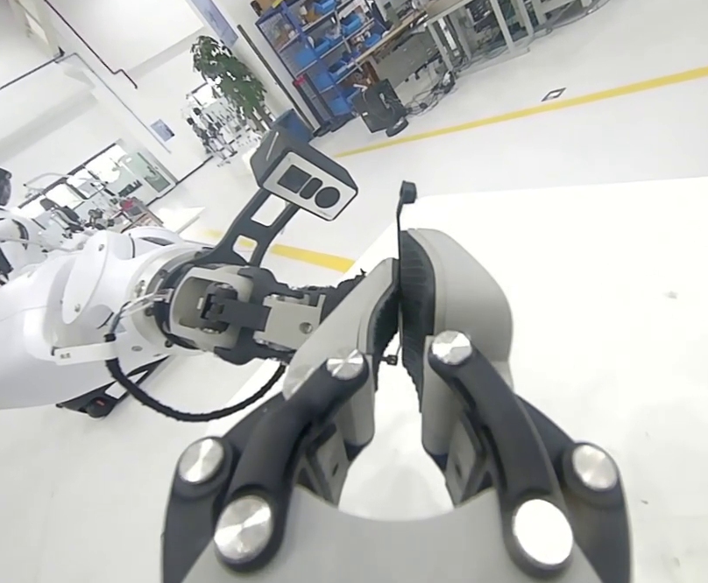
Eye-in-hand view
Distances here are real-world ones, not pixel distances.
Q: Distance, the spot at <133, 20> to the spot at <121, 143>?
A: My estimate is 72.6 in.
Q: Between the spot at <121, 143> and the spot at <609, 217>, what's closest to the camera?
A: Pretty sure it's the spot at <609, 217>.
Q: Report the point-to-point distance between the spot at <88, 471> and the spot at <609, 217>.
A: It's about 111.3 in.
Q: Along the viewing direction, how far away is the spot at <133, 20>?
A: Estimated at 233.5 in.
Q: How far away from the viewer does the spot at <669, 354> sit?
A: That's 12.0 in.
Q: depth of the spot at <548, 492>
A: It's roughly 2.4 in from the lens.
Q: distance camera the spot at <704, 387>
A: Roughly 10.8 in from the viewpoint.
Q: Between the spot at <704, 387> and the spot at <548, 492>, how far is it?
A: roughly 12.6 in
